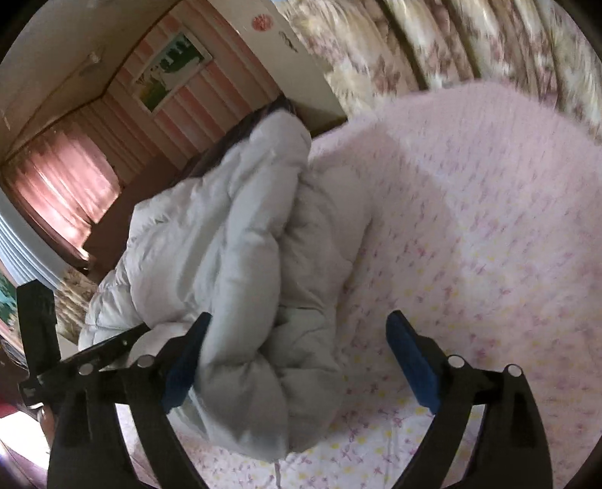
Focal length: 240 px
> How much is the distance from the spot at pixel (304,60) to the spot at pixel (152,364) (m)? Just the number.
2.398
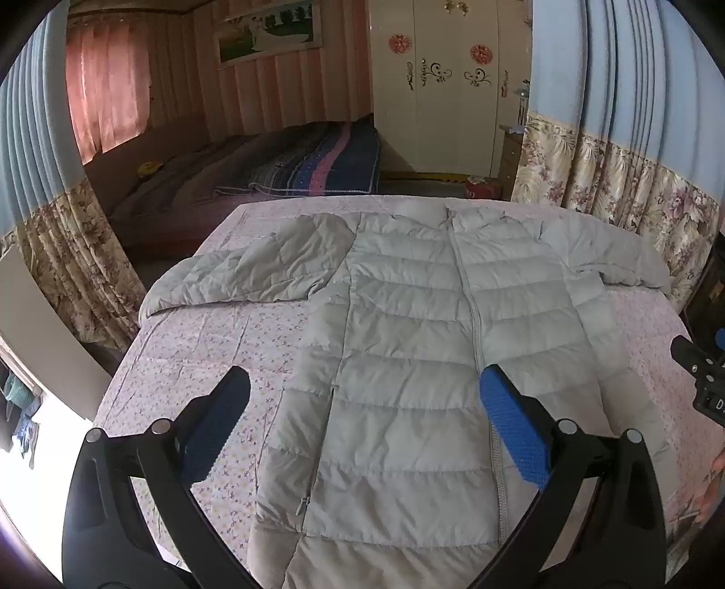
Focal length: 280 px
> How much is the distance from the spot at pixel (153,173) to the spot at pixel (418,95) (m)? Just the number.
2.465
